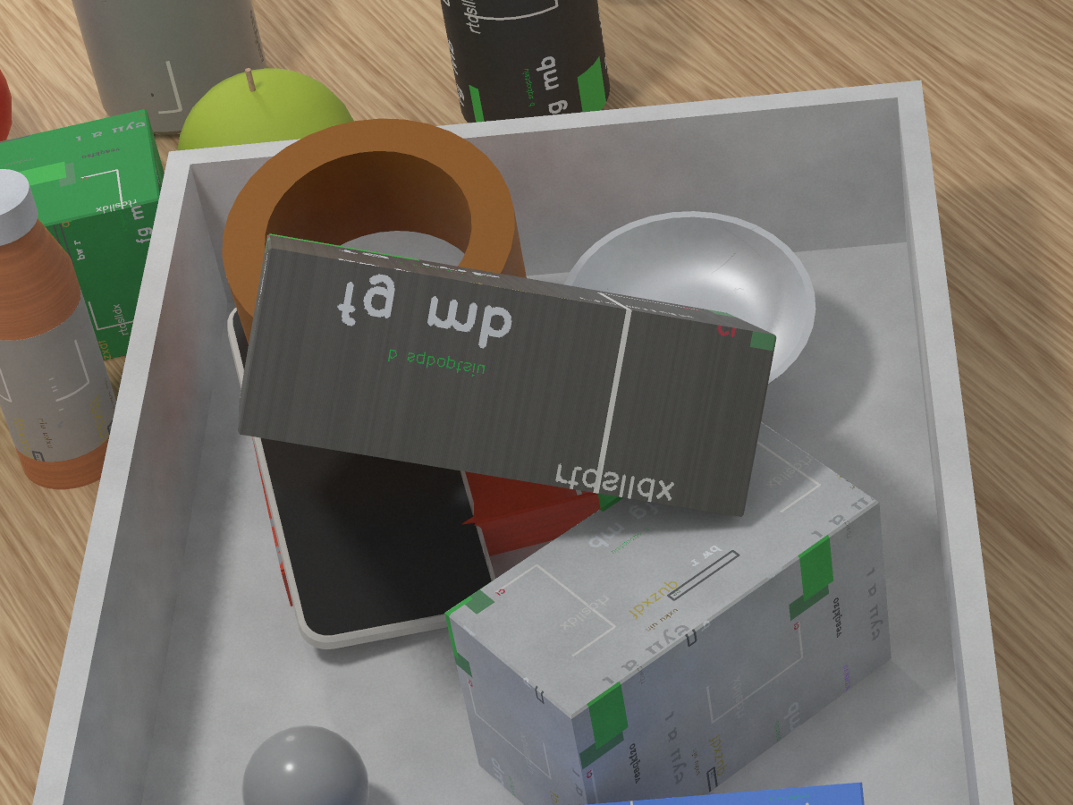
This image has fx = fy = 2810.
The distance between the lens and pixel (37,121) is 128.8 cm.
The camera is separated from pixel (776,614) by 90.9 cm.
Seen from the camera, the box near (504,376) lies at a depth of 89.9 cm.
